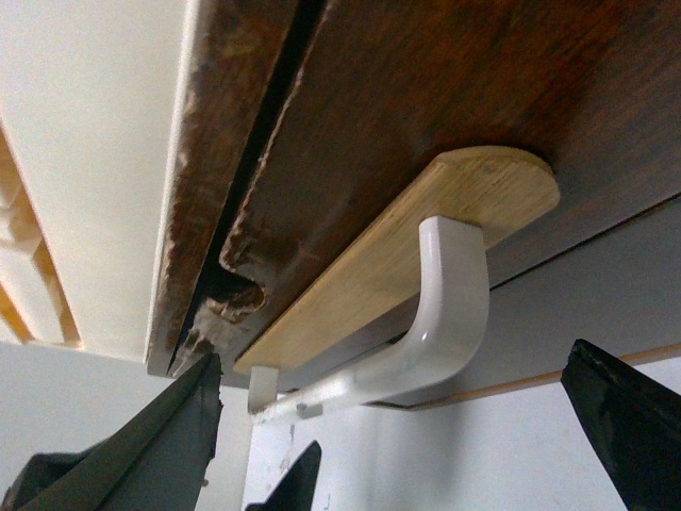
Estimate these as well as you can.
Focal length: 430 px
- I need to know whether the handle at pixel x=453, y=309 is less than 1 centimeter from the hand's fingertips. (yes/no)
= no
